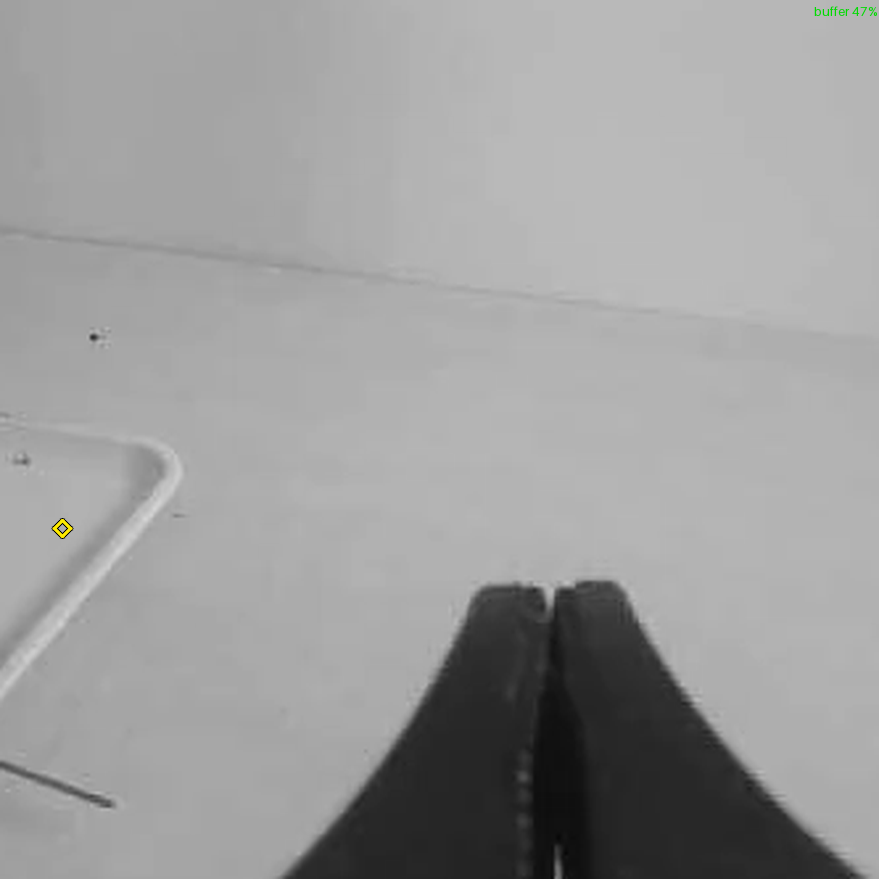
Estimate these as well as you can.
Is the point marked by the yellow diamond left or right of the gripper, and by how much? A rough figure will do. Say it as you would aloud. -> Left seventeen centimetres.
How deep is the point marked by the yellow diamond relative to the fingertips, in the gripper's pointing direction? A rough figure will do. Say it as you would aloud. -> Thirty-two centimetres.
